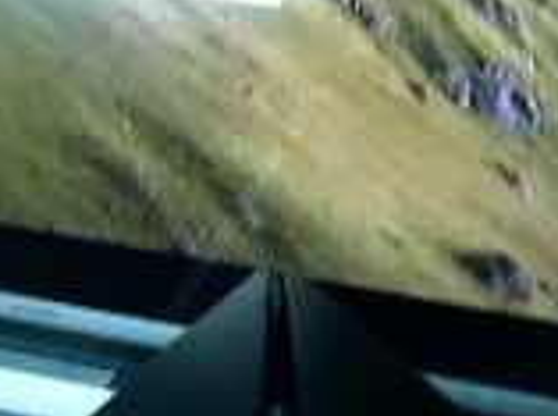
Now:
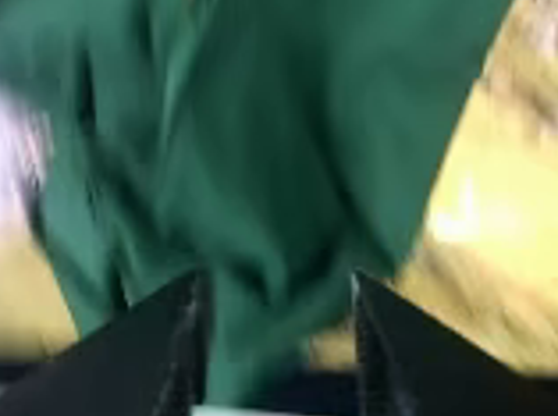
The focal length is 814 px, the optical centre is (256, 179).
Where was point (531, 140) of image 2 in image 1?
[418, 94]
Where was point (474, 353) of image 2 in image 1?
on the gripper
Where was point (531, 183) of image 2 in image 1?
[408, 147]
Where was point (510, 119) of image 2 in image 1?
[397, 63]
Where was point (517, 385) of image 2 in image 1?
on the gripper
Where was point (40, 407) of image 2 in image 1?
on the gripper
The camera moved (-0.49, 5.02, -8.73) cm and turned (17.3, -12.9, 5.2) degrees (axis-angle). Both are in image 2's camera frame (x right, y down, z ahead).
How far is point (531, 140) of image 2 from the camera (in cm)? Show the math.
Match in image 1: (418, 94)
Lens distortion: small
With the camera's turn undone = (418, 94) rotated by (-17.3, 12.9, -5.2) degrees = (628, 321)
Parallax in y = 321 − 140 = 181 px
Pixels from centre = 321 − 179 = 142 px
Depth = (focal length × move down − pixels from centre × move ahead) / parallax = (814 × 5.02 − 142 × (-8.73)) / 181 = (4086.28 − (-1239.66)) / 181 = 5325.94 / 181 = 29.4 cm
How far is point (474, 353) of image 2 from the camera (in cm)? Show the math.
Match in image 1: it moves with the camera, so can't triangulate
Estimated depth ≈ 14.7 cm
